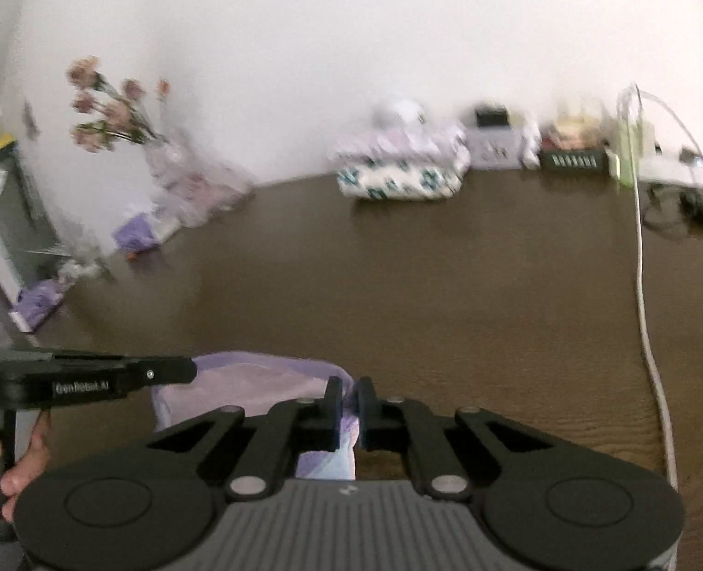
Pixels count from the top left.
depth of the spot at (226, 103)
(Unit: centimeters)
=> 76.2 centimeters
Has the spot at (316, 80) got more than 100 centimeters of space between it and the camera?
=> no
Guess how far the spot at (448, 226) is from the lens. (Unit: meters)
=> 0.385 meters
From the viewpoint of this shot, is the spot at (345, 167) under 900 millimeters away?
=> yes
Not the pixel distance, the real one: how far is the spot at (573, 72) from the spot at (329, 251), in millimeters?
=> 520 millimeters
